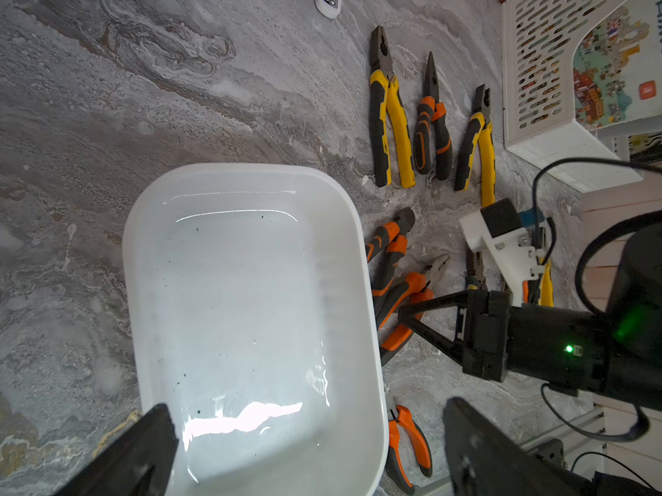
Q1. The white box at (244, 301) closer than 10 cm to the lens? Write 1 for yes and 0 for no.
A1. 0

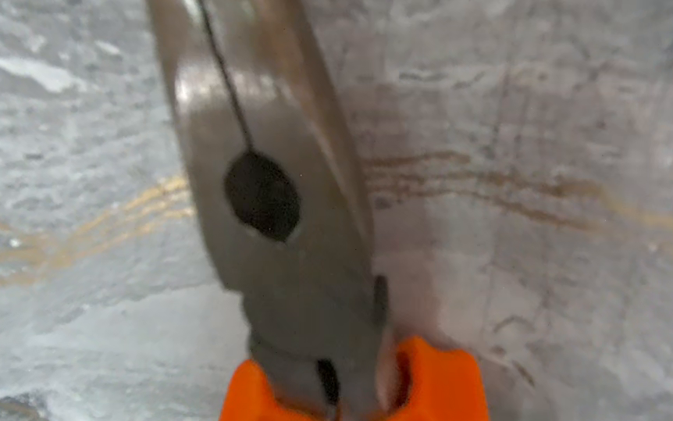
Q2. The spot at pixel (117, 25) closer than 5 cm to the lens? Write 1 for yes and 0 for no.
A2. 0

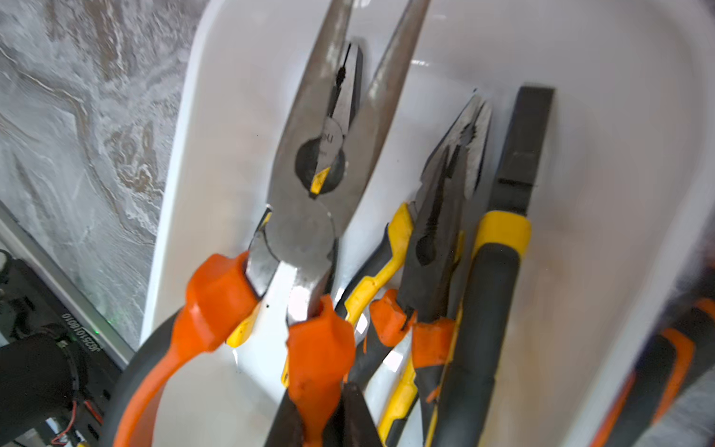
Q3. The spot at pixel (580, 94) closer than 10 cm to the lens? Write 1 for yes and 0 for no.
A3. 0

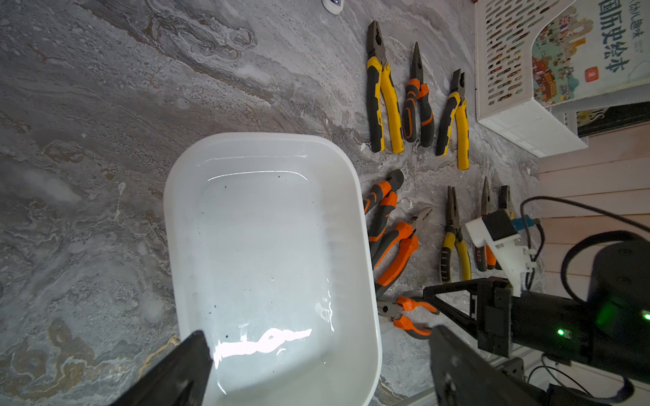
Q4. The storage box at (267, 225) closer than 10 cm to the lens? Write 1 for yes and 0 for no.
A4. 0

